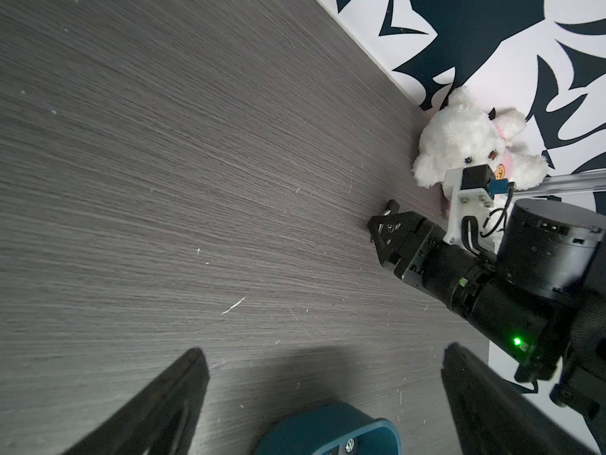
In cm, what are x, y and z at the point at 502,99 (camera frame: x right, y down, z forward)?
(36.1, -21.7, 42.8)

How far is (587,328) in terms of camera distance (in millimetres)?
151

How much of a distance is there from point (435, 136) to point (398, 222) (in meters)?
0.207

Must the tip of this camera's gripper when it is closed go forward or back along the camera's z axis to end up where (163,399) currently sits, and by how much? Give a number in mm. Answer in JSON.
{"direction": "back", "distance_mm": 19}

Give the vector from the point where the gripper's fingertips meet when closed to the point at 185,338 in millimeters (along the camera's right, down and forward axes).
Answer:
(-101, 36, 119)

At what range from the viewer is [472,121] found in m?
0.364

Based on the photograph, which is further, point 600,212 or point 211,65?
point 600,212

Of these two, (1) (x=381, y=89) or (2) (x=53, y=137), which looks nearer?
(2) (x=53, y=137)

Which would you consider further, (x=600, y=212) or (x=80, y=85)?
(x=600, y=212)

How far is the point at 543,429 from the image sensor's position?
56 mm

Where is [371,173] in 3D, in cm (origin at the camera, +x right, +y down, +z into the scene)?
(10.1, -7.4, 35.9)

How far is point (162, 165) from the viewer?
0.207 metres

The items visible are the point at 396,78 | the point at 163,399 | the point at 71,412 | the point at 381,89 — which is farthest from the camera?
the point at 396,78

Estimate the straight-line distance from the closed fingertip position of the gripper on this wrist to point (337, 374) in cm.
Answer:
25.0

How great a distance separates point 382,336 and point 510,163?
0.386 meters

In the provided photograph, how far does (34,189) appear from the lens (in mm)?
167

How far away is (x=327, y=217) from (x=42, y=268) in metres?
0.238

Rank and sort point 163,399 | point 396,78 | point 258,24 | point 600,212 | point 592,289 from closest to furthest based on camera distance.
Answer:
point 163,399 → point 592,289 → point 258,24 → point 396,78 → point 600,212

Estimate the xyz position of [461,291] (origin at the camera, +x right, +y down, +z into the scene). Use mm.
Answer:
(139, 52, 213)

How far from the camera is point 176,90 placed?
21.4cm

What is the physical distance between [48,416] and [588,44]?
2.192 ft

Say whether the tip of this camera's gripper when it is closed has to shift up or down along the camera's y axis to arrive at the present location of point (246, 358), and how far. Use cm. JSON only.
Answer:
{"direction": "down", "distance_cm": 6.6}

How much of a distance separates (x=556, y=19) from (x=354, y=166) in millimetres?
316

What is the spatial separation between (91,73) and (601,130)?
77.7 centimetres

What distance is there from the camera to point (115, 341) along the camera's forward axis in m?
0.190

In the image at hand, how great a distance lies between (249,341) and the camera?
0.247 metres

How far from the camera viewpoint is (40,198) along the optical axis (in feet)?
0.555
